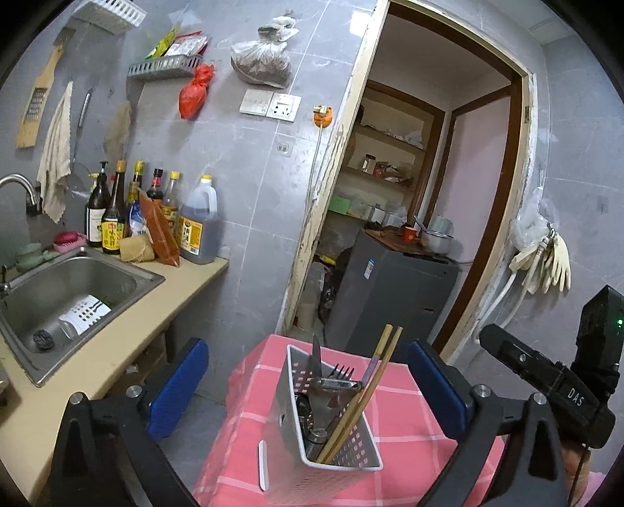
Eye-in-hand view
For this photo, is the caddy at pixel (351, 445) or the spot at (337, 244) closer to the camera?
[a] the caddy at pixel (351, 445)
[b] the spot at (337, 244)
[a]
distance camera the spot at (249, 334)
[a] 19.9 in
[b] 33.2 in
[b]
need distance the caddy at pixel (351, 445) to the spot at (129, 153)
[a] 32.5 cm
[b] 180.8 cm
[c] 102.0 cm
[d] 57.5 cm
[c]
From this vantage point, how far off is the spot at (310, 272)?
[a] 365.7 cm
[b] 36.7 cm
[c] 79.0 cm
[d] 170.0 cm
[d]
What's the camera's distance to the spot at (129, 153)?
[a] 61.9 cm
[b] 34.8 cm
[a]
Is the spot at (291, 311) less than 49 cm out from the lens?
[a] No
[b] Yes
[a]
